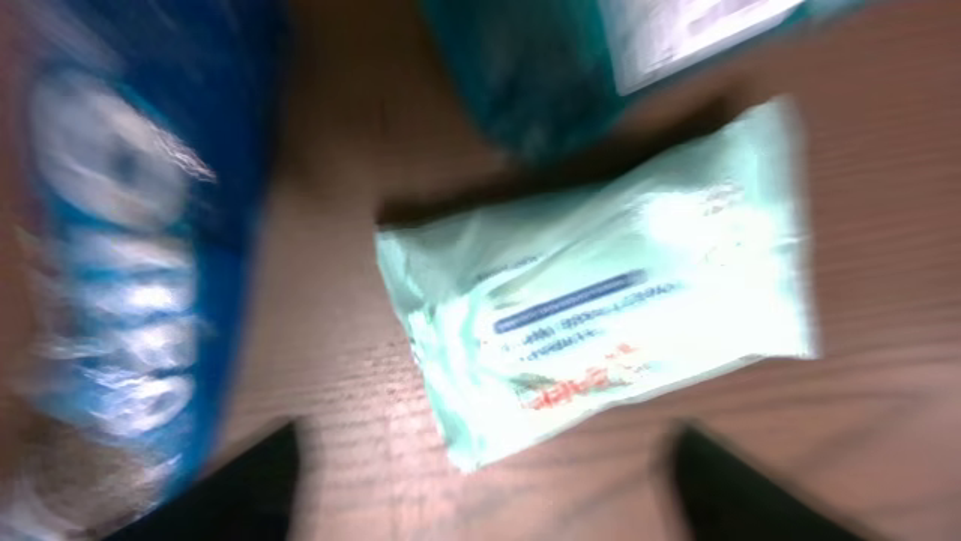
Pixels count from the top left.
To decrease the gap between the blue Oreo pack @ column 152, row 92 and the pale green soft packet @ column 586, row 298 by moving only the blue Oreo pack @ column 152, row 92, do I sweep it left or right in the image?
right
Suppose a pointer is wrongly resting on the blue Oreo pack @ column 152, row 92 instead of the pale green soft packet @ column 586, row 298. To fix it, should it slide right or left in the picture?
right
